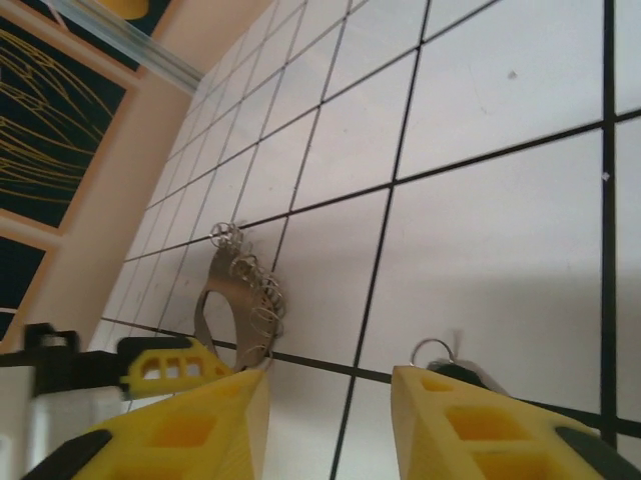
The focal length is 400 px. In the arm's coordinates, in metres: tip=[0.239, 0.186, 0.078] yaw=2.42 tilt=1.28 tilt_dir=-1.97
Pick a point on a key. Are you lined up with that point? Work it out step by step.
Key: at (456, 370)
Where the gripper would land if it went straight down: (485, 435)
Gap right in the image ≈ -0.003 m
Gap up in the image ≈ 0.021 m
Image right, in the arm's axes = (cos(yaw), sin(yaw)) = (cos(2.42), sin(2.42)) = (-0.751, 0.661)
Image up, in the arm's axes = (-sin(yaw), cos(yaw)) = (-0.661, -0.751)
Move = gap right × image right + gap up × image up = -0.003 × (-0.751, 0.661) + 0.021 × (-0.661, -0.751) = (-0.012, -0.018) m
New position = tip + move = (0.239, 0.186) + (-0.012, -0.018) = (0.227, 0.168) m
Distance to move = √((-0.012)² + (-0.018)²) = 0.022 m
Lined up (within 0.02 m)? 0.022 ≥ 0.02, so no
